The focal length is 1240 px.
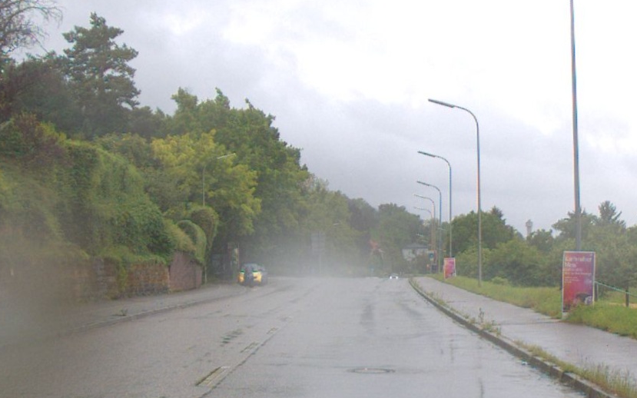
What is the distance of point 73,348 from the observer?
23047 mm

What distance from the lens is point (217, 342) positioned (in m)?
24.6

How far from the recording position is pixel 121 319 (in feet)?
107

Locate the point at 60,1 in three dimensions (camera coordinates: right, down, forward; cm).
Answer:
(-797, -581, 3929)

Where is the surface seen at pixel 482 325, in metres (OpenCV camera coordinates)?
(3.76, 2.74, 28.06)

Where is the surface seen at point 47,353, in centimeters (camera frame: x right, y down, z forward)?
(-473, 257, 2189)

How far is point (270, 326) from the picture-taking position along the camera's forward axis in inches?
1223

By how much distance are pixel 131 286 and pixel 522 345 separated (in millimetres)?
30092

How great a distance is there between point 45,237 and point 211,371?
22.8 m

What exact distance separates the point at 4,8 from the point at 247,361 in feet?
72.9

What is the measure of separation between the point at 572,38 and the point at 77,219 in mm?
23770

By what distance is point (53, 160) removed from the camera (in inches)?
1551

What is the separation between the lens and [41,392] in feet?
48.5

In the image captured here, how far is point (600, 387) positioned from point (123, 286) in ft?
115

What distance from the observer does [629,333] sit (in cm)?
2340

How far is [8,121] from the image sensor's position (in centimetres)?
3857

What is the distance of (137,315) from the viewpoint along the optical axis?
3539cm
